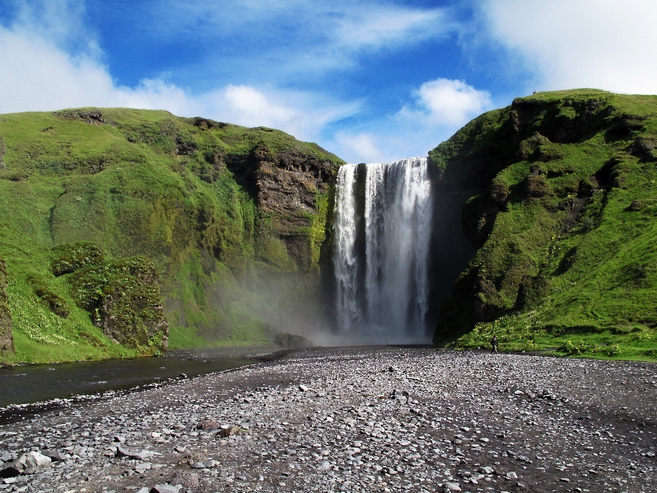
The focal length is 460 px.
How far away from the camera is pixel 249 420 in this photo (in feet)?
41.8

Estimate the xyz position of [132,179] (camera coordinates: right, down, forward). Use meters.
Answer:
(-26.34, -8.98, 61.81)

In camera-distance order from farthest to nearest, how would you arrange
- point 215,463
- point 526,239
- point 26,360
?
point 526,239, point 26,360, point 215,463

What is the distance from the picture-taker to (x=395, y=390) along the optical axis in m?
16.1

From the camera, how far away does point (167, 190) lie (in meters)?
61.6

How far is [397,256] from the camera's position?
66609 millimetres

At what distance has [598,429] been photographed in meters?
11.3

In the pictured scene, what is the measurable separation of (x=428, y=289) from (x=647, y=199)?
96.9 feet

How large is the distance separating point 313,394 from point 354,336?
5244cm

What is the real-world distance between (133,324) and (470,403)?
32.3 m

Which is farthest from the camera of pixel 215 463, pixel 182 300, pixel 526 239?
pixel 182 300

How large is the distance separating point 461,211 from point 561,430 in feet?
171

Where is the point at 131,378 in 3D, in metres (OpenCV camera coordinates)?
(-9.83, 6.60, 23.02)

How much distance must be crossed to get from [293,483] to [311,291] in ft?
211

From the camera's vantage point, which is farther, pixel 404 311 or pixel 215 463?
pixel 404 311

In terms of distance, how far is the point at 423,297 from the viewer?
63.7m

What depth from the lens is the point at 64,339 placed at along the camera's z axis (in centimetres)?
3164

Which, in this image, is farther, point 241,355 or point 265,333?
point 265,333

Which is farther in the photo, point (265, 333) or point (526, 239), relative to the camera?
point (265, 333)

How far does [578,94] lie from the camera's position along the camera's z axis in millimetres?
59856

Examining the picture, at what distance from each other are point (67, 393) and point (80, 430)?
7357mm

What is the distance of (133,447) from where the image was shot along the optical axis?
10.2m

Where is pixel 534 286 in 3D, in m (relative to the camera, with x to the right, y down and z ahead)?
(16.90, 3.26, 37.32)
